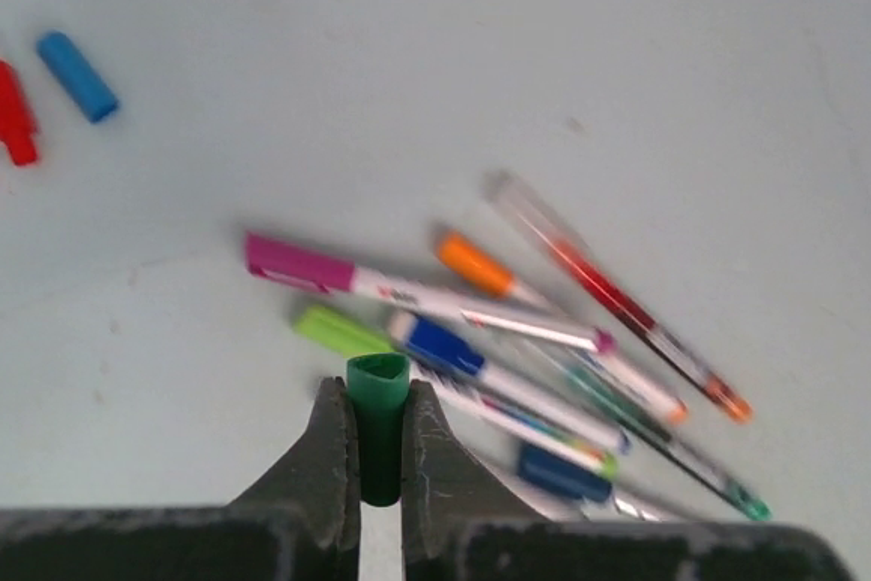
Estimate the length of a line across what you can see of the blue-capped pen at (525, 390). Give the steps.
Physical size ≈ 11.0 cm
Endpoints: (388, 321), (629, 442)
Size in pixels = sqrt((629 - 388)^2 + (442 - 321)^2) = 270 px
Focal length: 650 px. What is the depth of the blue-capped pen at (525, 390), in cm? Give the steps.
Distance = focal length * physical size / size in pixels = 650 * 11.0 / 270 = 26.5 cm
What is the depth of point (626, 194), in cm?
26.1
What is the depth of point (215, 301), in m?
0.242
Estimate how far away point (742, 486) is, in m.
0.281
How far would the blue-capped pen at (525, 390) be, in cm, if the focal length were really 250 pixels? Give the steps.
Distance = focal length * physical size / size in pixels = 250 * 11.0 / 270 = 10.2 cm
